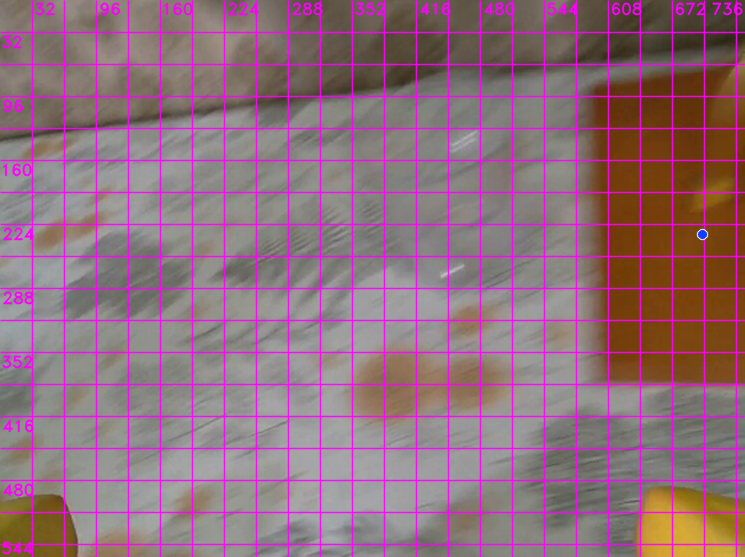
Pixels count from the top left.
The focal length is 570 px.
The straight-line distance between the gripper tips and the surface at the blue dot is 10 in.
